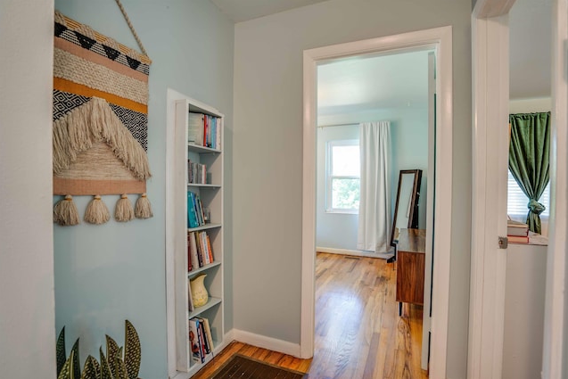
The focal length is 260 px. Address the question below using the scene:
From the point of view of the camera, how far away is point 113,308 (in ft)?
4.15

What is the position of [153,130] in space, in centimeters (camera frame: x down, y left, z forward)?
(-33, 72, 146)

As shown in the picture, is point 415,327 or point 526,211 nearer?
point 415,327

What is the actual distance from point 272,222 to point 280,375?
3.31 feet

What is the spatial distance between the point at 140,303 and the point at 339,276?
2.87m

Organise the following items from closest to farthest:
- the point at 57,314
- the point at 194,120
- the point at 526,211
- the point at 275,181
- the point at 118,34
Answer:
the point at 57,314, the point at 118,34, the point at 194,120, the point at 275,181, the point at 526,211

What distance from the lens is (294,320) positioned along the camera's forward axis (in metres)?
1.94

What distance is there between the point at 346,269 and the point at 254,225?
2453 mm

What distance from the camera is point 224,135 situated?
6.62 ft

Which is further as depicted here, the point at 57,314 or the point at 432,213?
the point at 432,213

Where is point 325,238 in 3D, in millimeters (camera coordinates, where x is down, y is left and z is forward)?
(938, -787, 5010)

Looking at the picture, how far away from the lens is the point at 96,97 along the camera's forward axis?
45.1 inches

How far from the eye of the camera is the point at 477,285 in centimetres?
144

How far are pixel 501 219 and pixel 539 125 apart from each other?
3.08m

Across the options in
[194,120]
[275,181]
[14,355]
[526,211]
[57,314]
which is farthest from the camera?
[526,211]

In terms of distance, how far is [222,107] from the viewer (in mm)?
2003

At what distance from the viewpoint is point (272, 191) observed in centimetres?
201

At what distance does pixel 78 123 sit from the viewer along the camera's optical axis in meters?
1.08

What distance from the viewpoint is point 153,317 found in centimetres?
147

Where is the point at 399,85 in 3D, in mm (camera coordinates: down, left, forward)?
(-1326, -1463, 3327)

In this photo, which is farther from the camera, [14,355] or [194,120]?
[194,120]

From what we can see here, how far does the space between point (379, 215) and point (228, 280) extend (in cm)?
318

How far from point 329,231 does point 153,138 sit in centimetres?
401
